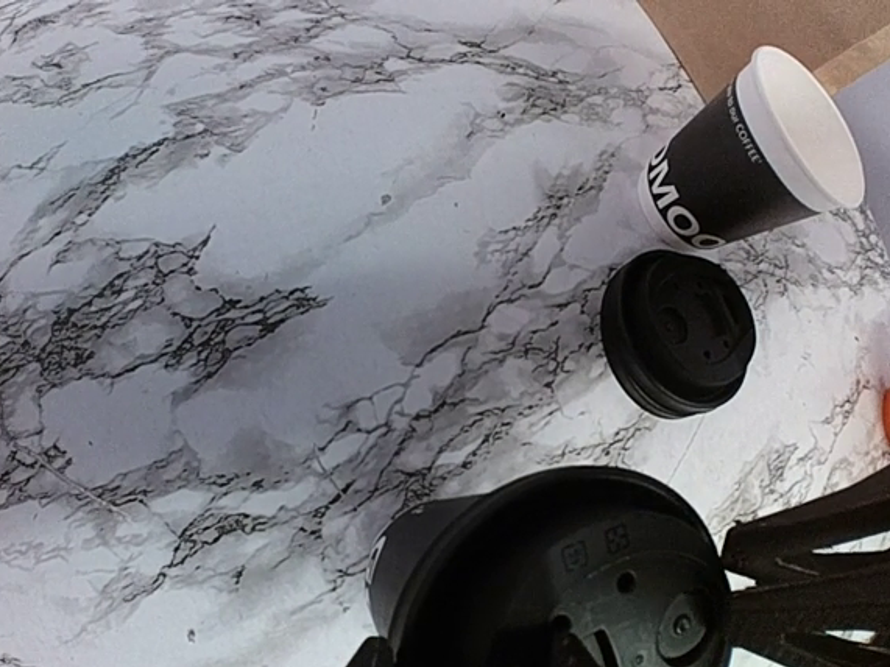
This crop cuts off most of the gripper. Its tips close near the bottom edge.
(1) what sideways move puts the gripper in line with the cup seen at column 766, row 159, in millimetres?
Solution: Right 132 mm.
(2) Say the move that gets the fingers lined up with the black lid seen at column 677, row 315. [millimetres]
Solution: Right 102 mm; up 16 mm.
(3) How far should the end effector advance along its axis to be level with the cup seen at column 766, row 159, in millimetres?
Solution: 156 mm.
(4) If the hand keeps moving straight where it points, how far until the fingertips are level with the black lid seen at column 677, row 315, in millimetres?
Solution: 173 mm.
